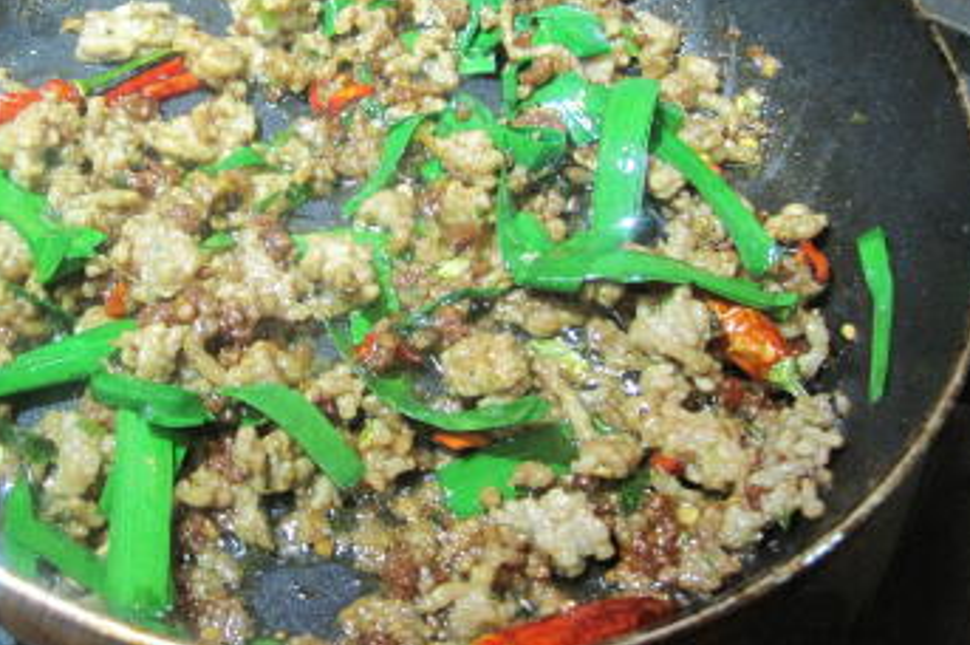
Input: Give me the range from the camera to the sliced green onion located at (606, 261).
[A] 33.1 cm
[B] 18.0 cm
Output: A
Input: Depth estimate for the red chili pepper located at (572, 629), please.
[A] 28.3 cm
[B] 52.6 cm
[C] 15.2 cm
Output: A
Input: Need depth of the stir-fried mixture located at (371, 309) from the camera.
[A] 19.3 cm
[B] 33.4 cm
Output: B
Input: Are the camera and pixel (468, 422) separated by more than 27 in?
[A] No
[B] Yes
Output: A
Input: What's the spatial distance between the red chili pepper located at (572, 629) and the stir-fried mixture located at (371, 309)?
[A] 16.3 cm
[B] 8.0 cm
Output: B
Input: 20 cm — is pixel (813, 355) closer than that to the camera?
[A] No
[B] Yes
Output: A
